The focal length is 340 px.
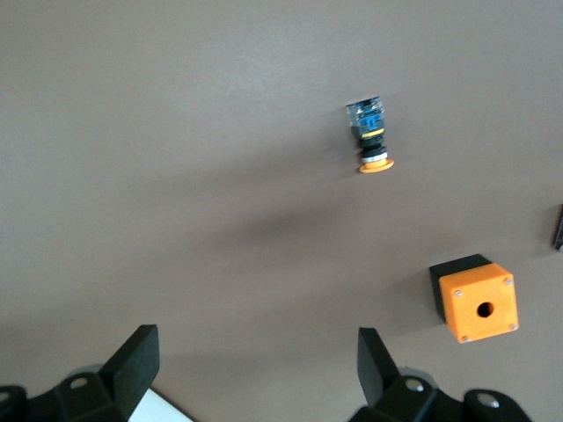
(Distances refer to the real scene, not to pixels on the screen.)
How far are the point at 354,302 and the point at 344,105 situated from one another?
260 millimetres

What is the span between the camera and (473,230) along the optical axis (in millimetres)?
440

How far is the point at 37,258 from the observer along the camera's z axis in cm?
44.1

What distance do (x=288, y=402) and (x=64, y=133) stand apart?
18.86 inches

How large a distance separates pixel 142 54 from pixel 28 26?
121 mm

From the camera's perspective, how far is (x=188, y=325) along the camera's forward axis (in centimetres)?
47.3

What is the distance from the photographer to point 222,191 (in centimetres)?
42.0

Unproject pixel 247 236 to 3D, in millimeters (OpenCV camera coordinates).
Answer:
(-46, 31, 437)

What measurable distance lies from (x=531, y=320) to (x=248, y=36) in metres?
0.534

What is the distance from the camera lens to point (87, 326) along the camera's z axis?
1.544ft

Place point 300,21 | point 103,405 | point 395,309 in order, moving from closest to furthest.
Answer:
point 103,405 < point 300,21 < point 395,309

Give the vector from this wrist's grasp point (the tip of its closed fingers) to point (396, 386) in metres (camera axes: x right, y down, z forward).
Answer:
(0.046, -0.006, -0.059)

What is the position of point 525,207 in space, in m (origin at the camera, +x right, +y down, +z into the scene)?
(0.310, -0.007, 0.432)

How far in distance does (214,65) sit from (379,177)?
0.766 ft

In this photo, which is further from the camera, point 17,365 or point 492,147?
point 17,365

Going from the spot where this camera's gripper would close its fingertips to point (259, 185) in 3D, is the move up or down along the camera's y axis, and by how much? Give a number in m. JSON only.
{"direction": "up", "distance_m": 0.093}

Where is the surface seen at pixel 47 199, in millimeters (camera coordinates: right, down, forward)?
(-294, -16, 419)

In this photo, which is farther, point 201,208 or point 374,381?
point 201,208

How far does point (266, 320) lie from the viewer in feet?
1.548

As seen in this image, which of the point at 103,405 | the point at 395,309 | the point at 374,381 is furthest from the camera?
the point at 395,309

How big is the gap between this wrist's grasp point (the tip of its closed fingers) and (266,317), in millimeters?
319

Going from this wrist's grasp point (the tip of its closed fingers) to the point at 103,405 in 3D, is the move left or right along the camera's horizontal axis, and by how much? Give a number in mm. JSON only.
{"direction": "left", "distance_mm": 41}

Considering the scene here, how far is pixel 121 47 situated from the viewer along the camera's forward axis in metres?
0.373

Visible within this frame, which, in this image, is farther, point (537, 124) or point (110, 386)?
point (537, 124)

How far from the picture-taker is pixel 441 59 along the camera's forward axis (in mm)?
381

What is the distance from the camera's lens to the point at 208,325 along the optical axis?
0.473 m

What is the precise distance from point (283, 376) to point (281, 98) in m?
0.389
